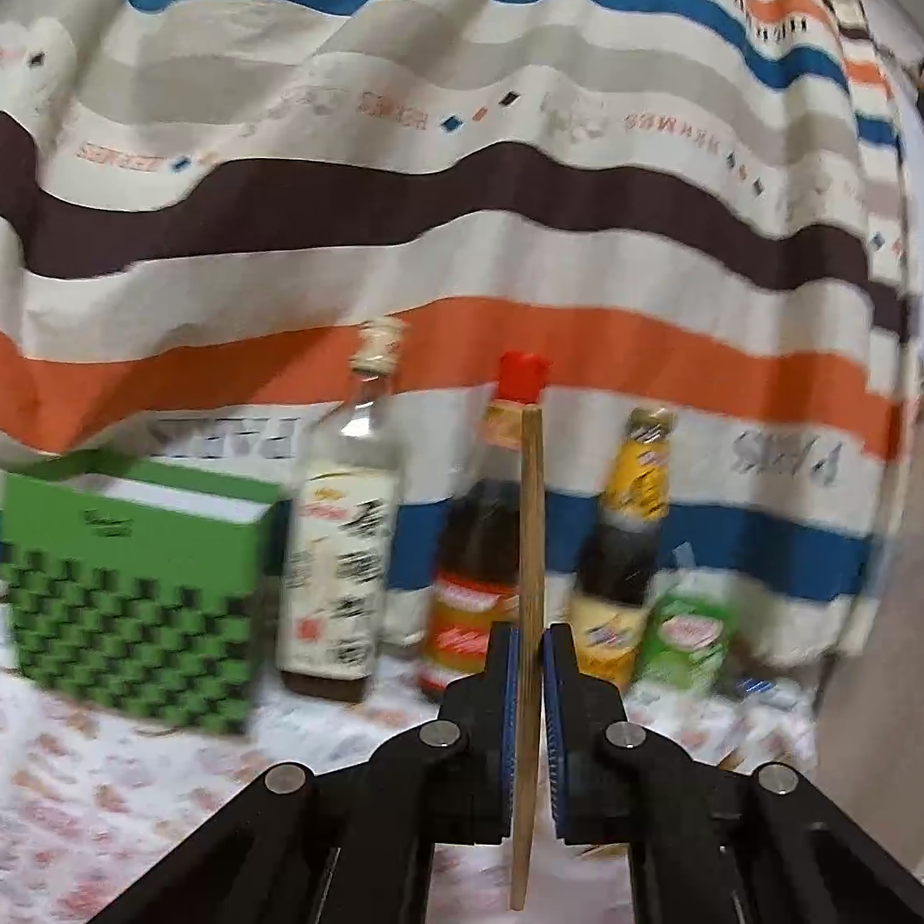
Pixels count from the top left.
Q: If the yellow label seen at <640, 480> were turned to face the white label seen at <343, 513>, would it be facing to the left or right in the photo?
A: left
Q: Which way, left or right in the camera's view, would the white label seen at <343, 513> move if kicked on the side turned away from the yellow label seen at <640, 480>?
A: right
